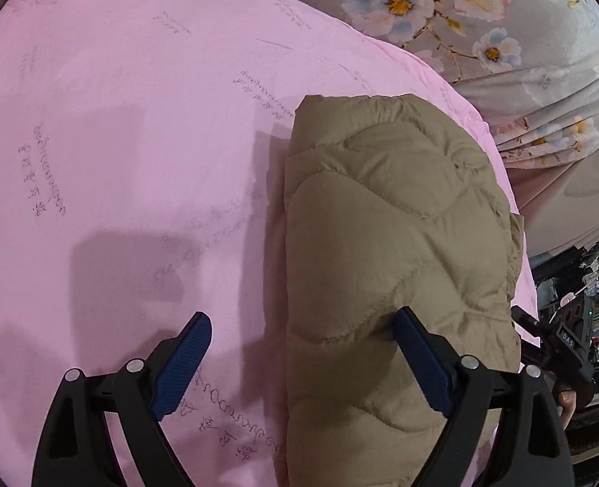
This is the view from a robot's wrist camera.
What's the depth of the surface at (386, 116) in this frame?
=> About 16.5 centimeters.
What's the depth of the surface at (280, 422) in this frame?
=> About 12.6 centimeters.
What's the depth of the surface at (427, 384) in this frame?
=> About 7.1 centimeters.
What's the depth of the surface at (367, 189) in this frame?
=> About 13.7 centimeters.
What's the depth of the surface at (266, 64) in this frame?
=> About 26.4 centimeters.
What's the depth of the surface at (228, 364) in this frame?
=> About 12.9 centimeters.
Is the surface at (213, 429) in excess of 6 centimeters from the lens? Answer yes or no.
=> Yes.
